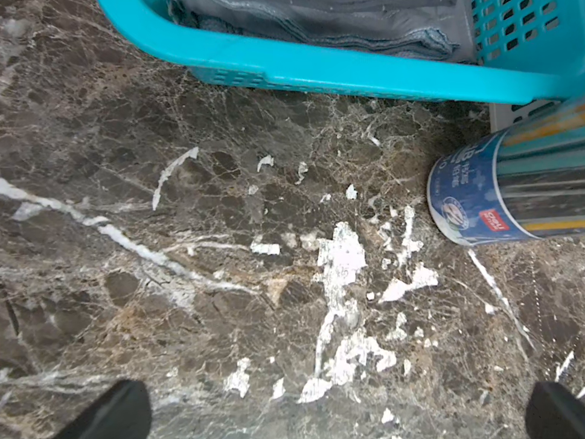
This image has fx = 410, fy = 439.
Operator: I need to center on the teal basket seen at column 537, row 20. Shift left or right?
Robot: right
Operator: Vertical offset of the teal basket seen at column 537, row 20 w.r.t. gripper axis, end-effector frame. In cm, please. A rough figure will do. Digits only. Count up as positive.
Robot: 5
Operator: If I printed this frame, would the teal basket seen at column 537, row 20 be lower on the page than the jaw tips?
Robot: no
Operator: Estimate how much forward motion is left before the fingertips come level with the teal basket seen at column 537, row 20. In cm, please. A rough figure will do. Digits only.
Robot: 20
